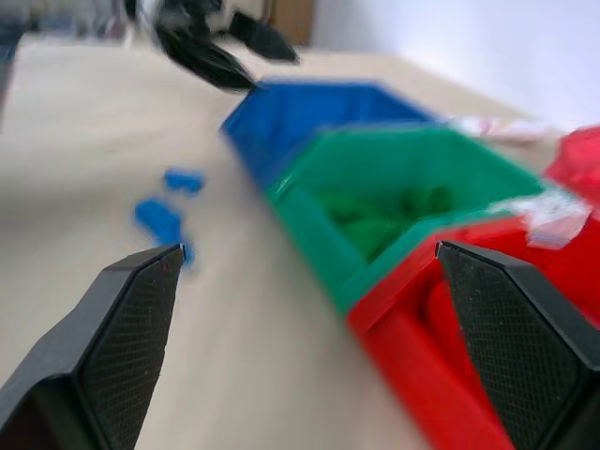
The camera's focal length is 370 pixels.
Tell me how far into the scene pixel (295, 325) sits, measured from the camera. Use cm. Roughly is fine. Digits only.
22
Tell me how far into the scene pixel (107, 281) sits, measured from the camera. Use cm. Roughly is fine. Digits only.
7
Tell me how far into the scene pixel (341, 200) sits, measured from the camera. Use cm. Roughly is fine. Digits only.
28
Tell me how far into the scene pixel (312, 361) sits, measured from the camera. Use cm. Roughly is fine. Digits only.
20
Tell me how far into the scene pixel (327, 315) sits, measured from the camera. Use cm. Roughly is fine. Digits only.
23
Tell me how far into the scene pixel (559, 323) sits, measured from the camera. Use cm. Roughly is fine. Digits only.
6
